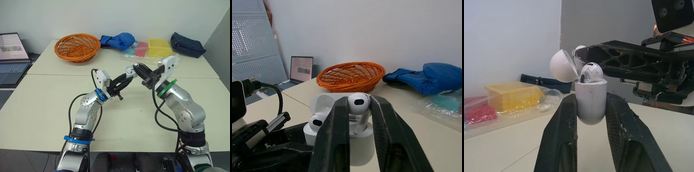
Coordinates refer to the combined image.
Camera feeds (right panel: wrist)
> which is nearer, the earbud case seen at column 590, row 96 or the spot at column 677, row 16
The earbud case seen at column 590, row 96
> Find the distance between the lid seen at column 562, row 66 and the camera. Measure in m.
0.080 metres
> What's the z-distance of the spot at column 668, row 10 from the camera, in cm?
11.7 centimetres
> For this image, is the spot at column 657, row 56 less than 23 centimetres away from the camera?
Yes
